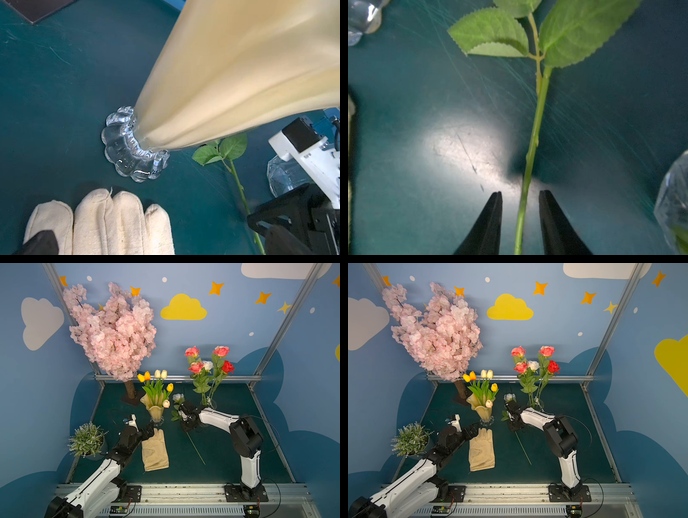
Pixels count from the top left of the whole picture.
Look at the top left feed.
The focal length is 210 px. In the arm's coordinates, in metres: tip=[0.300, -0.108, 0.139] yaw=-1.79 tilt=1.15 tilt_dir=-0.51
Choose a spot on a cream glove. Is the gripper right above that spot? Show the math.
Cream glove: pixel (111, 234)
Going straight down, the gripper lands at: (85, 244)
Gap right in the image ≈ 0.022 m
Gap up in the image ≈ 0.008 m
Image right, in the arm's axes = (cos(yaw), sin(yaw)) = (cos(-1.79), sin(-1.79)) = (-0.217, -0.976)
Image up, in the arm's axes = (-sin(yaw), cos(yaw)) = (0.976, -0.217)
Move = gap right * image right + gap up * image up = 0.022 * (-0.217, -0.976) + 0.008 * (0.976, -0.217) = (0.003, -0.023) m
New position = tip + move = (0.300, -0.108) + (0.003, -0.023) = (0.303, -0.131) m
Length of the move = sqrt(0.003^2 + (-0.023)^2) = 0.023 m
Lined up (within 0.02 m)? 0.023 >= 0.02, so no
